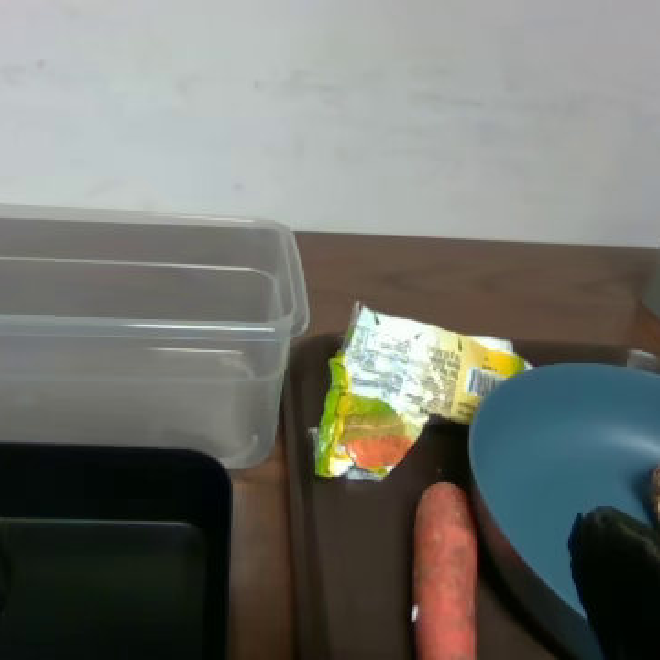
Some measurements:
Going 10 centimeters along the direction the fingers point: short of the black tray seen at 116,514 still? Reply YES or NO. YES
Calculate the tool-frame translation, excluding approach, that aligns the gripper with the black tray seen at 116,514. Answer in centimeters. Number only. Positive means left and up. [+8.6, -13.4]
